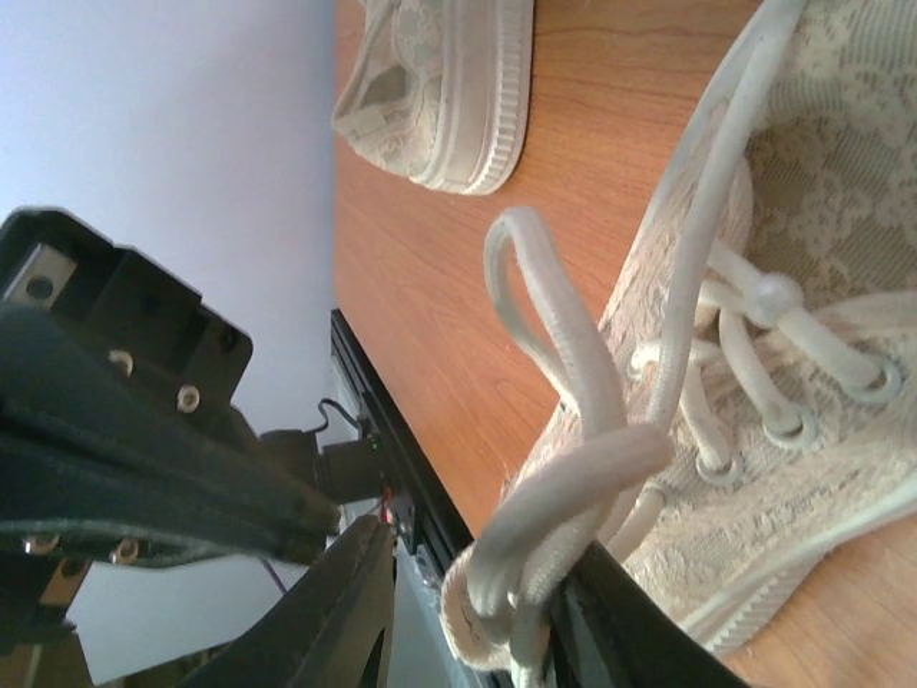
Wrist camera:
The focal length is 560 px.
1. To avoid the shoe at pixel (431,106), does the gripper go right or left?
right
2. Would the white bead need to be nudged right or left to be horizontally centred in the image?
left
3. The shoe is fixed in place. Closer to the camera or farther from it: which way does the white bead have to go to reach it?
farther
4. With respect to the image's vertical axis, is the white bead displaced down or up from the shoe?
down
